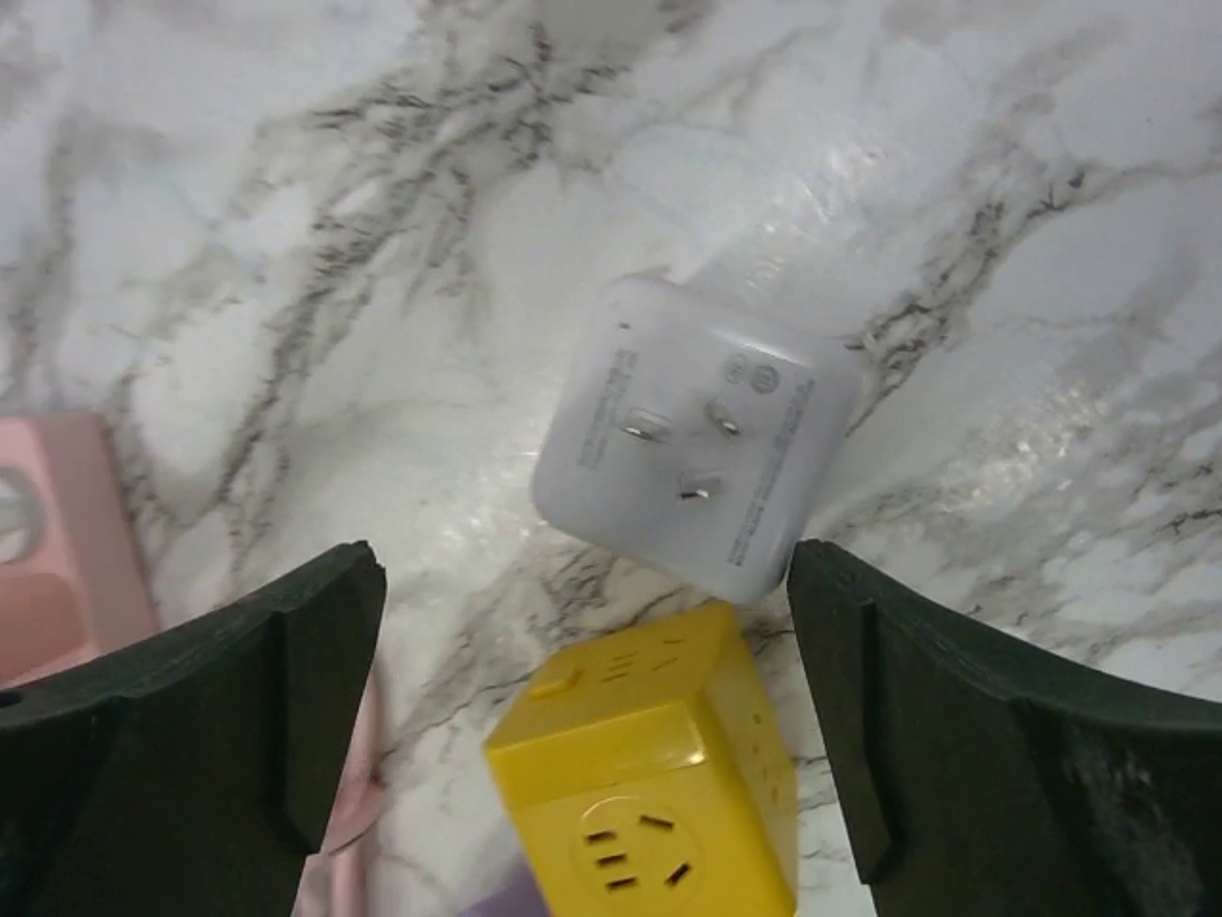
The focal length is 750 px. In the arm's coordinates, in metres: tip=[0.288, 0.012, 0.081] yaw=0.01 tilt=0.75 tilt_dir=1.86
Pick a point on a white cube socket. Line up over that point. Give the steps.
White cube socket: pixel (701, 419)
Going straight down, the gripper lands at: (601, 546)
Gap right in the picture ~ 0.021 m
Gap up in the picture ~ 0.028 m
Picture right, in the arm's axes = (cos(yaw), sin(yaw)) = (cos(0.01), sin(0.01)) = (1.000, 0.010)
Picture up, in the arm's axes = (-sin(yaw), cos(yaw)) = (-0.010, 1.000)
Move = gap right * picture right + gap up * picture up = 0.021 * (1.000, 0.010) + 0.028 * (-0.010, 1.000) = (0.021, 0.028) m
Target = tip + move = (0.288, 0.012) + (0.021, 0.028) = (0.309, 0.040) m
Distance to move = sqrt(0.021**2 + 0.028**2) = 0.035 m
Lined up to begin with (within 0.02 m)? 0.035 >= 0.02, so no
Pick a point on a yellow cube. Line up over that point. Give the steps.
Yellow cube: pixel (642, 768)
Going straight down, the gripper lands at: (601, 546)
Gap right in the picture ~ 0.008 m
Gap up in the picture ~ -0.051 m
Picture right, in the arm's axes = (cos(yaw), sin(yaw)) = (cos(0.01), sin(0.01)) = (1.000, 0.010)
Picture up, in the arm's axes = (-sin(yaw), cos(yaw)) = (-0.010, 1.000)
Move = gap right * picture right + gap up * picture up = 0.008 * (1.000, 0.010) + (-0.051) * (-0.010, 1.000) = (0.009, -0.051) m
Target = tip + move = (0.288, 0.012) + (0.009, -0.051) = (0.297, -0.039) m
Distance to move = sqrt(0.009**2 + (-0.051)**2) = 0.052 m
Lined up to begin with (within 0.02 m)? 0.052 >= 0.02, so no
